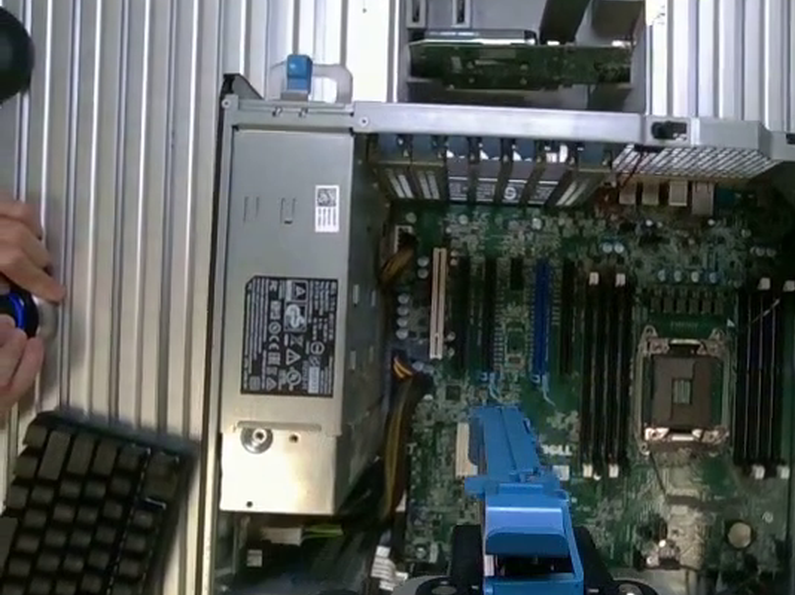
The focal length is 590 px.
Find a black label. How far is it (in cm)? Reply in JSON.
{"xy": [289, 311], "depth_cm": 31.9}
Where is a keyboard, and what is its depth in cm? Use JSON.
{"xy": [94, 493], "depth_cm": 44.5}
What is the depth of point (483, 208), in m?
0.471
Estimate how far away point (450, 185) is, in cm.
42.0
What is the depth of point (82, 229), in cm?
48.3
